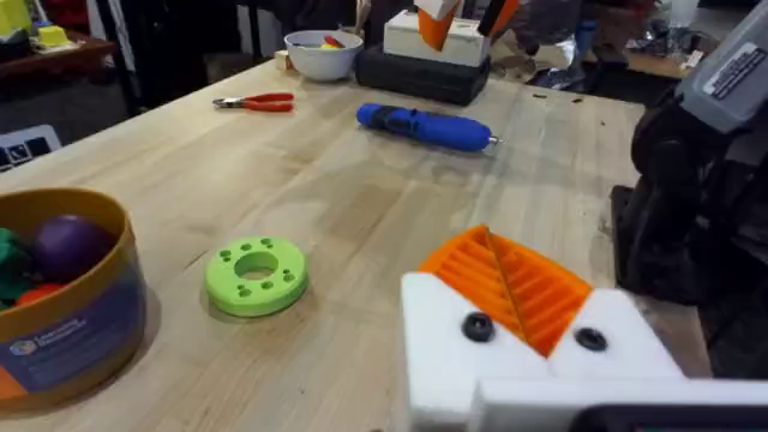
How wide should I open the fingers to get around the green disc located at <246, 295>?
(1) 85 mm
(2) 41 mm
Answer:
1
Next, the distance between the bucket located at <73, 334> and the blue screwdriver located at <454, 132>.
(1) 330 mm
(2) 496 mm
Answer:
2
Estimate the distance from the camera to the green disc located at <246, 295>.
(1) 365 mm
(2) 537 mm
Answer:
1
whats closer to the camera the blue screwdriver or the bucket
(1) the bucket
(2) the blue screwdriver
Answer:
1
